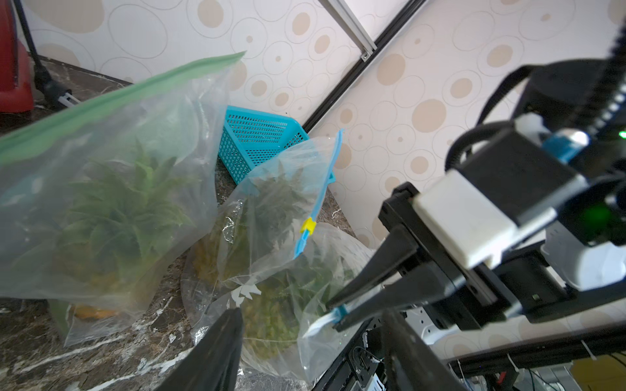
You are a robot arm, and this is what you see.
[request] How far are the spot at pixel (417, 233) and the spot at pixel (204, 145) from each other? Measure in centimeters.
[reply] 24.7
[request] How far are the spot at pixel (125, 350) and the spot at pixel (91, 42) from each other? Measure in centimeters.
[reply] 55.2
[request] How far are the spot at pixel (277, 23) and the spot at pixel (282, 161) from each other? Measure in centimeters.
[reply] 49.8
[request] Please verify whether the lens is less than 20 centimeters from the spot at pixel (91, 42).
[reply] No.
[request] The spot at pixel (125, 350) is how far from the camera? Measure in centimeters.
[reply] 27.6
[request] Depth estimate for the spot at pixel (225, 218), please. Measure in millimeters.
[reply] 278
